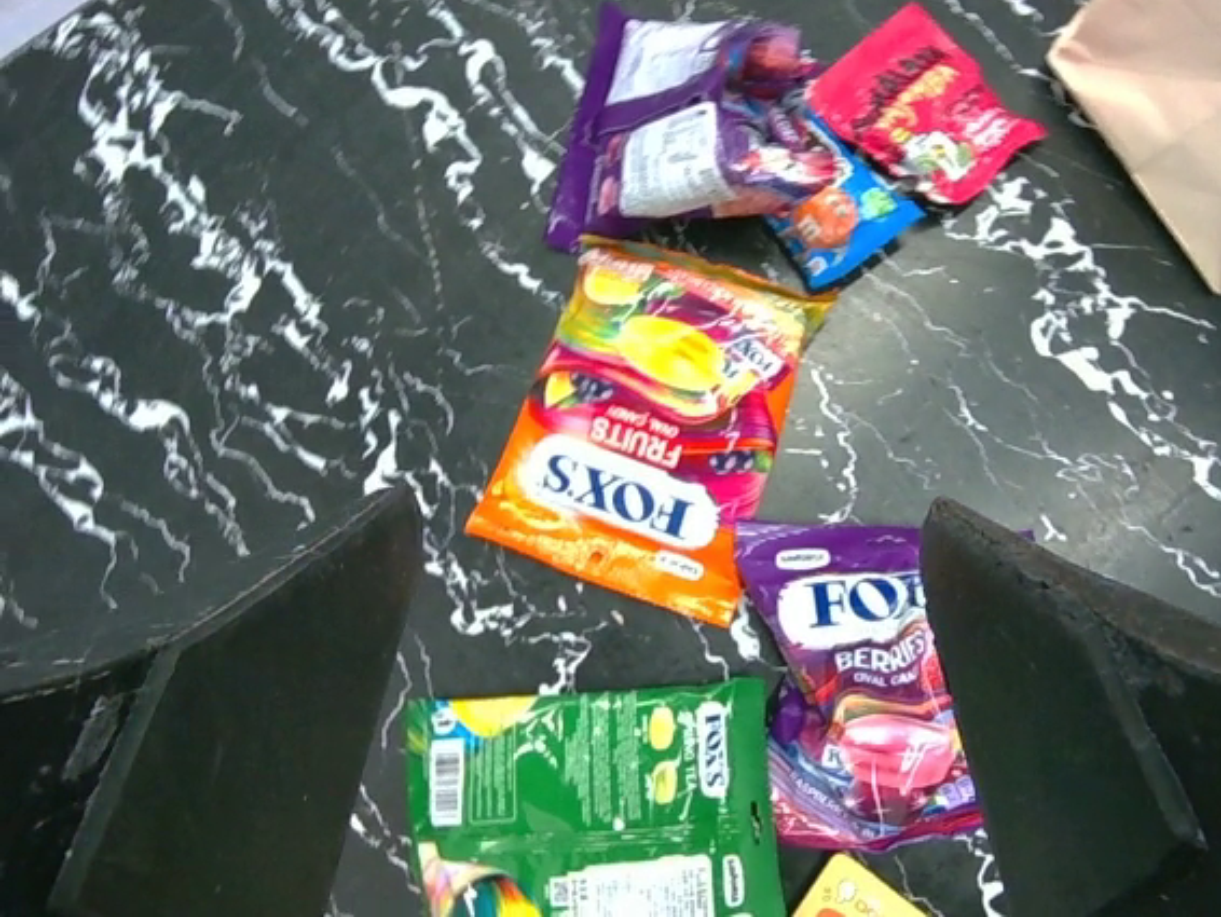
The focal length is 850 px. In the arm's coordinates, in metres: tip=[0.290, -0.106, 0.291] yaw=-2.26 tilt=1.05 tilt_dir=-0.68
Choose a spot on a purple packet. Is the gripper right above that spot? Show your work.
Purple packet: pixel (870, 767)
Spot straight below the gripper: (681, 543)
Offset right in the picture ≈ 0.084 m
Offset up in the picture ≈ -0.097 m
Picture right, in the arm's axes = (cos(yaw), sin(yaw)) = (cos(-2.26), sin(-2.26)) = (-0.636, -0.772)
Picture up, in the arm's axes = (-sin(yaw), cos(yaw)) = (0.772, -0.636)
Move = offset right × picture right + offset up × picture up = 0.084 × (-0.636, -0.772) + (-0.097) × (0.772, -0.636) = (-0.128, -0.003) m
Goal = tip + move = (0.290, -0.106) + (-0.128, -0.003) = (0.162, -0.109) m
Length of the move = √((-0.128)² + (-0.003)²) = 0.128 m
Lined up (within 0.02 m)? 0.128 ≥ 0.02, so no
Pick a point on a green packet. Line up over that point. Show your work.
Green packet: pixel (620, 803)
Spot straight below the gripper: (681, 543)
Offset right in the picture ≈ -0.027 m
Offset up in the picture ≈ -0.118 m
Picture right, in the arm's axes = (cos(yaw), sin(yaw)) = (cos(-2.26), sin(-2.26)) = (-0.636, -0.772)
Picture up, in the arm's axes = (-sin(yaw), cos(yaw)) = (0.772, -0.636)
Move = offset right × picture right + offset up × picture up = -0.027 × (-0.636, -0.772) + (-0.118) × (0.772, -0.636) = (-0.074, 0.096) m
Goal = tip + move = (0.290, -0.106) + (-0.074, 0.096) = (0.216, -0.010) m
Length of the move = √((-0.074)² + 0.096²) = 0.121 m
Lined up before moving (within 0.02 m)? 0.121 ≥ 0.02, so no
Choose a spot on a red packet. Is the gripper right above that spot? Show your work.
Red packet: pixel (909, 98)
Spot straight below the gripper: (681, 543)
Offset right in the picture ≈ 0.118 m
Offset up in the picture ≈ 0.231 m
Picture right, in the arm's axes = (cos(yaw), sin(yaw)) = (cos(-2.26), sin(-2.26)) = (-0.636, -0.772)
Picture up, in the arm's axes = (-sin(yaw), cos(yaw)) = (0.772, -0.636)
Move = offset right × picture right + offset up × picture up = 0.118 × (-0.636, -0.772) + 0.231 × (0.772, -0.636) = (0.103, -0.238) m
Goal = tip + move = (0.290, -0.106) + (0.103, -0.238) = (0.393, -0.344) m
Length of the move = √(0.103² + (-0.238)²) = 0.259 m
Lined up (within 0.02 m)? 0.259 ≥ 0.02, so no
